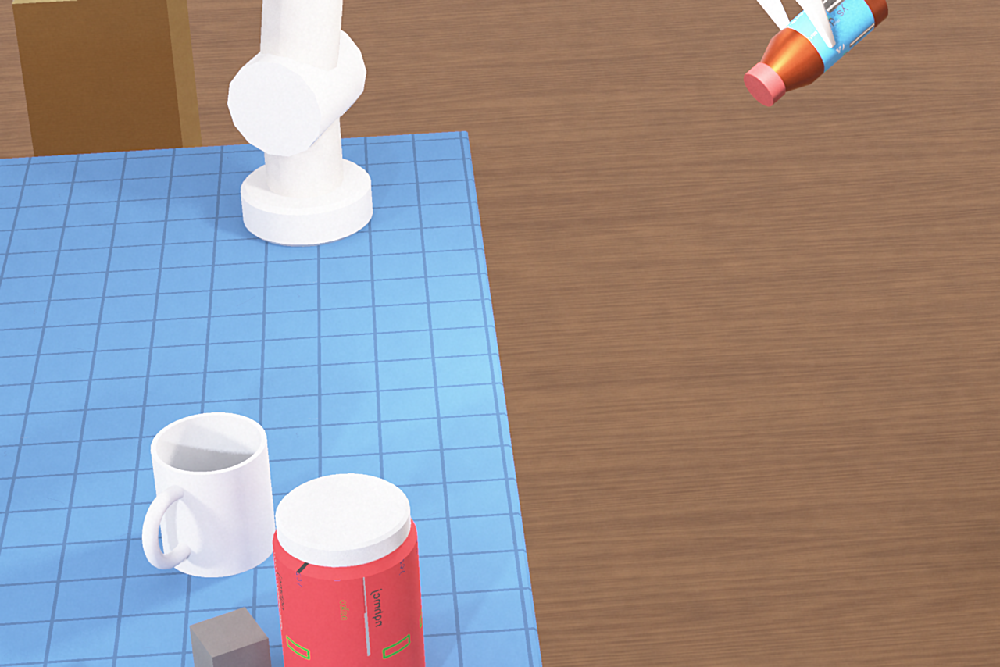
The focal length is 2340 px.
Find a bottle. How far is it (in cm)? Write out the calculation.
Location: (808, 48)
Edges: (793, 19), (833, 64)
Size in the image = sqrt((833 - 793)^2 + (64 - 19)^2) = 60 px
Real size: about 4.3 cm
Distance from the camera = focal length * real size / size in the image = 2340 * 4.3 / 60 = 167.7 cm
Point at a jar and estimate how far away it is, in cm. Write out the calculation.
Location: (348, 575)
Edges: (275, 577), (419, 568)
Size in the image = sqrt((419 - 275)^2 + (577 - 568)^2) = 144 px
Real size: about 8.3 cm
Distance from the camera = focal length * real size / size in the image = 2340 * 8.3 / 144 = 134.9 cm
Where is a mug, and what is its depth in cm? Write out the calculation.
Location: (210, 504)
Edges: (208, 413), (208, 576)
Size in the image = 576 - 413 = 163 px
Real size: about 10.8 cm
Distance from the camera = focal length * real size / size in the image = 2340 * 10.8 / 163 = 155.0 cm
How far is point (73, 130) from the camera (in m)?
3.48
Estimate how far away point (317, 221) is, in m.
1.90
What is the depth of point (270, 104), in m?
1.86
